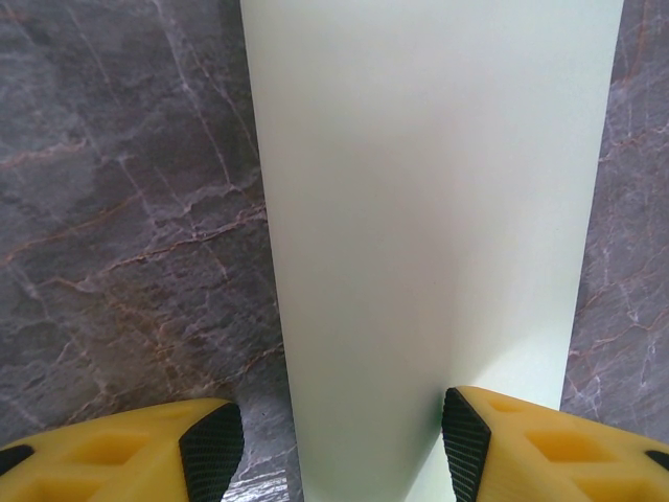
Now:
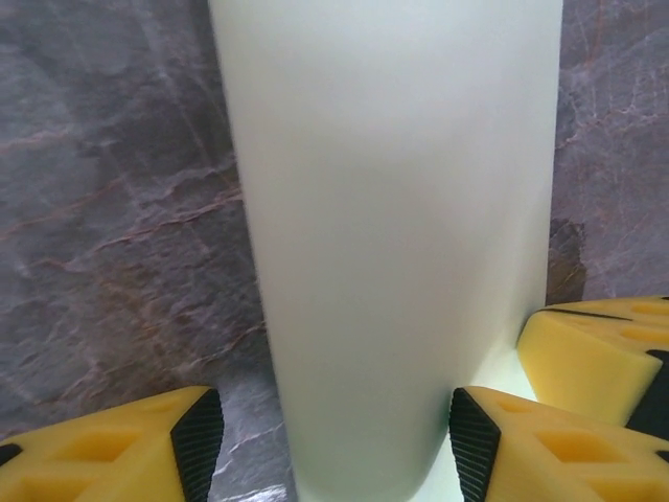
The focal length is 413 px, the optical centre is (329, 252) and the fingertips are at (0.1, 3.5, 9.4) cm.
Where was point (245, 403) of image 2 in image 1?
[258, 426]
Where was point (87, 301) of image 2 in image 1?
[98, 323]
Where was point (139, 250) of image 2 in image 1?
[154, 270]
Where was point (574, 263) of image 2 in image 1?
[598, 285]
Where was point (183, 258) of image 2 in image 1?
[199, 279]
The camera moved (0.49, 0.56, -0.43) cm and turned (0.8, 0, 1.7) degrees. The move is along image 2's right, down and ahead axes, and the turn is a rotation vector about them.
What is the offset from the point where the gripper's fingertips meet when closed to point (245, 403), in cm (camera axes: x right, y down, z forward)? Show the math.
Match in image 1: (258, 426)
Lens distortion: small
Without the rotation = (258, 426) rotated by (-0.8, 0, -1.7) degrees = (263, 435)
Shift in y = 435 - 403 = 32 px
Pixels from centre = 435 - 252 = 183 px
Depth = (focal length × move down - pixels from centre × move ahead) / shift = (413 × 0.56 - 183 × (-0.43)) / 32 = (231.28 - (-78.69)) / 32 = 309.97 / 32 = 9.7 cm
Right of the camera = (x - centre x) × depth / focal length = (245 - 329) × 9.7 / 413 = -2.0 cm
Down from the camera = (y - centre y) × depth / focal length = (403 - 252) × 9.7 / 413 = 3.5 cm
From the fingertips = (right, down, depth) - fingertips = (-2.0, 3.5, 9.7) - (0.1, 3.5, 9.4) = (-2.1, 0.0, 0.3) cm
Between the fingers? maybe
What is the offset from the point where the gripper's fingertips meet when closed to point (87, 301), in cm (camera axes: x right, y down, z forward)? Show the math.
Match in image 1: (98, 323)
Lens distortion: small
Without the rotation = (98, 323) rotated by (-0.8, 0, -1.7) degrees = (100, 336)
Shift in y = 336 - 301 = 35 px
Pixels from centre = 336 - 252 = 84 px
Depth = (focal length × move down - pixels from centre × move ahead) / shift = (413 × 0.56 - 84 × (-0.43)) / 35 = (231.28 - (-36.12)) / 35 = 267.4 / 35 = 7.6 cm
Right of the camera = (x - centre x) × depth / focal length = (87 - 329) × 7.6 / 413 = -4.5 cm
Down from the camera = (y - centre y) × depth / focal length = (301 - 252) × 7.6 / 413 = 0.9 cm
From the fingertips = (right, down, depth) - fingertips = (-4.5, 0.9, 7.6) - (0.1, 3.5, 9.4) = (-4.6, -2.6, -1.8) cm
Between the fingers? no
